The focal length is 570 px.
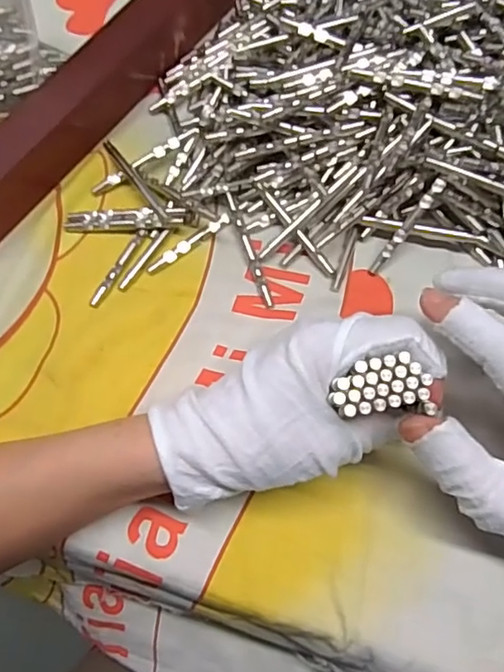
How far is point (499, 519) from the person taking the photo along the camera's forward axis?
224mm

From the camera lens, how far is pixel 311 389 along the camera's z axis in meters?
0.230

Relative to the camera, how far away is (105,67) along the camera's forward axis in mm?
318

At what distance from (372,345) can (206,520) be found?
0.115m

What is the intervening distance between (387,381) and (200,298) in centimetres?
12.0

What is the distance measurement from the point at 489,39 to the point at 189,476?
28.2 centimetres

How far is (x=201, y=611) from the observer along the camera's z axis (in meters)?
0.280

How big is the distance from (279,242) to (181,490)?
0.479 feet

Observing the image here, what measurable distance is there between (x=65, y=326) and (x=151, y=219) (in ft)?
0.246

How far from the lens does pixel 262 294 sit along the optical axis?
305mm

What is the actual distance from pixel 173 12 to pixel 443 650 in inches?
14.40

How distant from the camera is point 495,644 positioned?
25.3 cm

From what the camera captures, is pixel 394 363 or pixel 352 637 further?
pixel 352 637

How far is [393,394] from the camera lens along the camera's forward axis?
22.4 cm

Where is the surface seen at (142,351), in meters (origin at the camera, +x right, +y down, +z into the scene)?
(-0.058, 0.008, 0.294)

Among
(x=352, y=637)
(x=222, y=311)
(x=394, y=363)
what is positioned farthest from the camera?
(x=222, y=311)

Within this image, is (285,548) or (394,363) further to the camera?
(285,548)

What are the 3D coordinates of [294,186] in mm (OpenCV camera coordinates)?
(23, -83, 321)

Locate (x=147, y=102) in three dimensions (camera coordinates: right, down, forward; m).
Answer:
(-0.064, -0.141, 0.342)

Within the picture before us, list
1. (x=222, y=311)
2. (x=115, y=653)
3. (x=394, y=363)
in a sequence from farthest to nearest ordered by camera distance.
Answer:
(x=115, y=653)
(x=222, y=311)
(x=394, y=363)

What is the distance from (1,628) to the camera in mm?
485

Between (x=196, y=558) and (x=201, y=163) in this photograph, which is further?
(x=201, y=163)

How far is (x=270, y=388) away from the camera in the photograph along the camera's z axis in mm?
232
